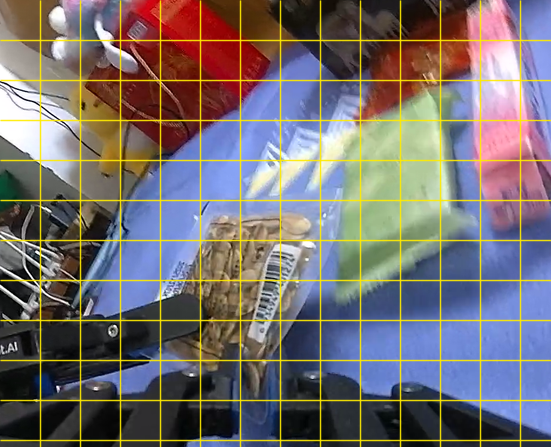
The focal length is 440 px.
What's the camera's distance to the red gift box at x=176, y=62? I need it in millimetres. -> Approximately 516 mm.
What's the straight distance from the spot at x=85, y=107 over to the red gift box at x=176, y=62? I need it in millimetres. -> Approximately 236 mm.
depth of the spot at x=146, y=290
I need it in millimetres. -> Approximately 387 mm.
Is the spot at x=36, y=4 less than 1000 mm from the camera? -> Yes.
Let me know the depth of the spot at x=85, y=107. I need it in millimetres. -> Approximately 656 mm.
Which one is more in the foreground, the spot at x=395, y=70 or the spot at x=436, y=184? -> The spot at x=436, y=184.
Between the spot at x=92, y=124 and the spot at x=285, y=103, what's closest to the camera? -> The spot at x=285, y=103.
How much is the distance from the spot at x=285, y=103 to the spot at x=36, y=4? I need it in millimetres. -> Approximately 570 mm.
